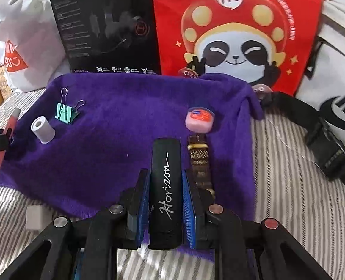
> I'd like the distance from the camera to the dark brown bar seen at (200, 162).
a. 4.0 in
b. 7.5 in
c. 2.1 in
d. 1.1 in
b
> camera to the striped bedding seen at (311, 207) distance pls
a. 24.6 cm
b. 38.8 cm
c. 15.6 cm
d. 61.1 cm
c
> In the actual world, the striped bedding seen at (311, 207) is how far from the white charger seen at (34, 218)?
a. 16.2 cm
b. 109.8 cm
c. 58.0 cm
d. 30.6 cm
d
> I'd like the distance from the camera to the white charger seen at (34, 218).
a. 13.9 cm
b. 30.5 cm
a
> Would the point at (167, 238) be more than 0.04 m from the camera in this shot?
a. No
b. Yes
b
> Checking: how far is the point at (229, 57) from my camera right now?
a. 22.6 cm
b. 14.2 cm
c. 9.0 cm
a
